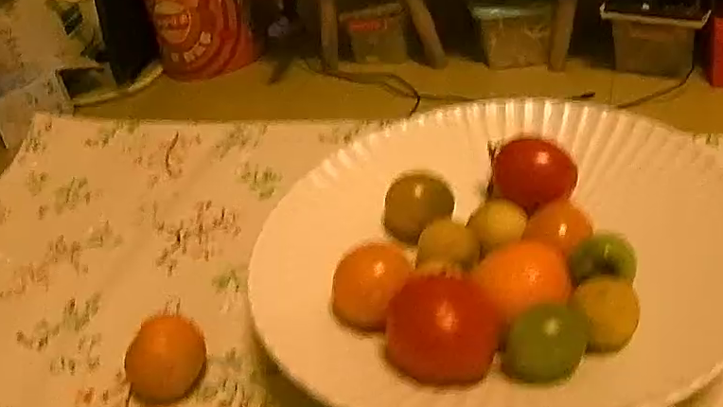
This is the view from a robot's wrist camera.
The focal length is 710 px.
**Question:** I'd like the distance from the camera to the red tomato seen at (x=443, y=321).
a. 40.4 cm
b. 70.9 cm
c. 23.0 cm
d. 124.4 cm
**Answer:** c. 23.0 cm

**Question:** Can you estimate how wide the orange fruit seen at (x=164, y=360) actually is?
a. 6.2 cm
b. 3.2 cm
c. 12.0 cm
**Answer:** b. 3.2 cm

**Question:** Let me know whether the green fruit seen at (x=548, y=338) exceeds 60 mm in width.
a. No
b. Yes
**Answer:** a. No

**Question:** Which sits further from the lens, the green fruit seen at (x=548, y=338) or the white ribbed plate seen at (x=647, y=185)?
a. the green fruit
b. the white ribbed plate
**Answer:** b. the white ribbed plate

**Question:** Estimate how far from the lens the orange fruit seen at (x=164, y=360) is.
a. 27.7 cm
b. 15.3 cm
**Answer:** a. 27.7 cm

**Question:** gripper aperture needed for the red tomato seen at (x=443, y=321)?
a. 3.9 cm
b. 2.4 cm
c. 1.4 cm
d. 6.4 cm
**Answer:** a. 3.9 cm

